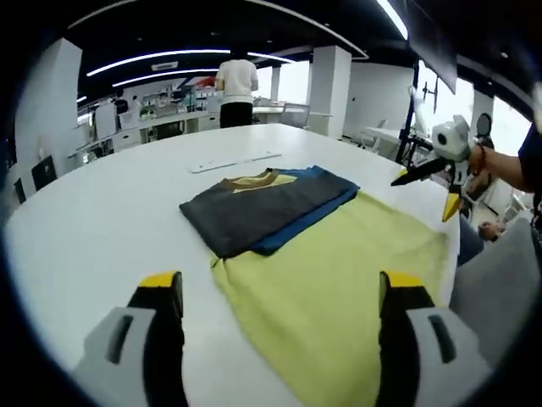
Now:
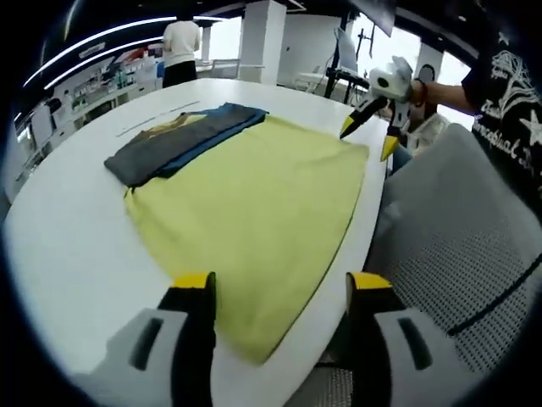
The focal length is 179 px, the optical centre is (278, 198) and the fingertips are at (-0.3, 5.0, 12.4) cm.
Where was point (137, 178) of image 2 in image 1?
[229, 248]
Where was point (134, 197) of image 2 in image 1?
[227, 272]
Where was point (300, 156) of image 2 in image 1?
[394, 247]
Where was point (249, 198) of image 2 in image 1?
[353, 295]
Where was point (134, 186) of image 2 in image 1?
[225, 258]
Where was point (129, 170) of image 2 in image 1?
[217, 233]
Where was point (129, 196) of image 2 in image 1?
[221, 269]
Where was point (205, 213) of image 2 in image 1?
[311, 308]
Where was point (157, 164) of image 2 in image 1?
[252, 237]
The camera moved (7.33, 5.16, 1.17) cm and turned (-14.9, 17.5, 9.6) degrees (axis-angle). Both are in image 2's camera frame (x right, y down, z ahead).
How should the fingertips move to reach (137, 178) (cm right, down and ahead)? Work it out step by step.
Match in image 1: (229, 248)
Lens distortion: too large to triangulate
Estimated depth ≈ 19.0 cm
Right of the camera ≈ -19.7 cm
Down from the camera ≈ -2.8 cm
Offset = (right, down, depth) − fingertips = (-19.7, -2.8, 19.0) − (-0.3, 5.0, 12.4) = (-19.4, -7.8, 6.6) cm
Between the fingers? no
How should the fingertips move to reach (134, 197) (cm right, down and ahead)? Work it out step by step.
Match in image 1: (227, 272)
Lens distortion: too large to triangulate
Estimated depth ≈ 16.7 cm
Right of the camera ≈ -17.9 cm
Down from the camera ≈ -0.2 cm
Offset = (right, down, depth) − fingertips = (-17.9, -0.2, 16.7) − (-0.3, 5.0, 12.4) = (-17.6, -5.2, 4.3) cm
Between the fingers? no
